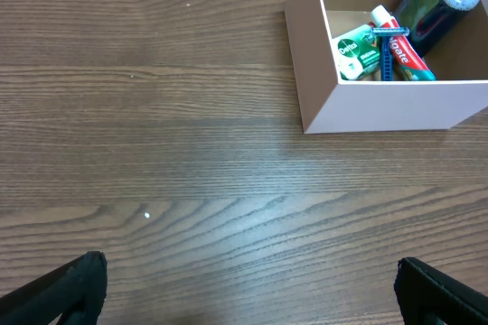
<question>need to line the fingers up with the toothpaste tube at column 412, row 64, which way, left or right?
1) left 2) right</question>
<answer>2</answer>
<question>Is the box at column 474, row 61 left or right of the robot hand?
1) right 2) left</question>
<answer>1</answer>
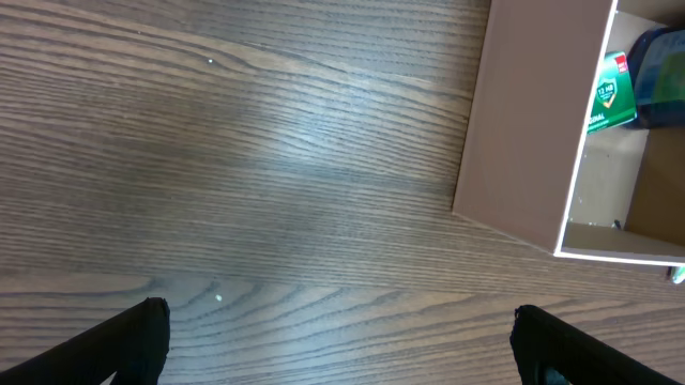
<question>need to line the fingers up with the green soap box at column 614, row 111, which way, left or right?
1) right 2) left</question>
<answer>1</answer>
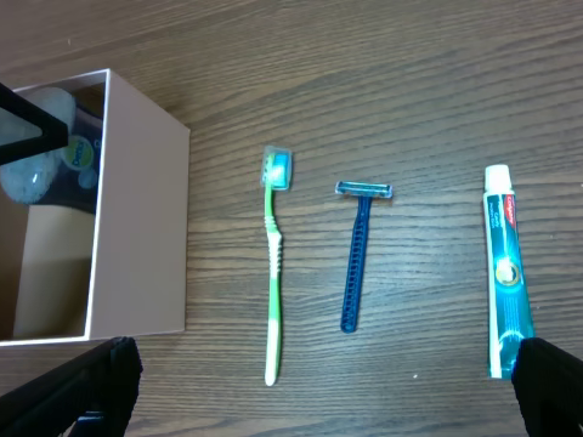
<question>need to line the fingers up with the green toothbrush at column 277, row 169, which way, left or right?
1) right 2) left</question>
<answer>2</answer>
